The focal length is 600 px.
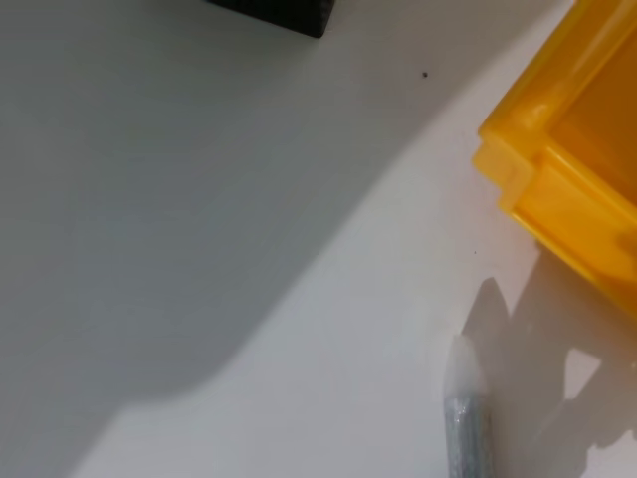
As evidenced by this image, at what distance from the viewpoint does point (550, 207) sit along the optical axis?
156mm

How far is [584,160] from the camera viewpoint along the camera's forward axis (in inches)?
7.98

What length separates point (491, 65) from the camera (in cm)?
21.4

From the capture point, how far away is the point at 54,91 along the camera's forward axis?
0.21m

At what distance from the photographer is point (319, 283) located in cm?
20.0

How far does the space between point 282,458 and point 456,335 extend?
0.223 feet

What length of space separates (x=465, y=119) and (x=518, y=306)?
0.217 ft

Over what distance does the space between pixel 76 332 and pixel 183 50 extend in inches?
4.08

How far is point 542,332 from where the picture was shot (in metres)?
0.20

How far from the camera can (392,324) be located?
197mm

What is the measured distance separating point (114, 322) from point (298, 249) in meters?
0.06

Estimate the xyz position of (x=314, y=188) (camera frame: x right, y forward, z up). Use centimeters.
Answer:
(-0.4, 20.6, 1.8)

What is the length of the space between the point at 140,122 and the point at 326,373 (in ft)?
0.35

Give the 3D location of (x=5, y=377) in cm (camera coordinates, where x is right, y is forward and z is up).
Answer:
(-10.3, 19.5, -4.4)

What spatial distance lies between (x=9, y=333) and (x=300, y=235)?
3.92 inches

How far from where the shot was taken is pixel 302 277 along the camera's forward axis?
0.20 m

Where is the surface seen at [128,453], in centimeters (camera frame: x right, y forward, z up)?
(-6.1, 19.1, -6.7)

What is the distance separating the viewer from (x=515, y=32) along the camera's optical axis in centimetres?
21.6
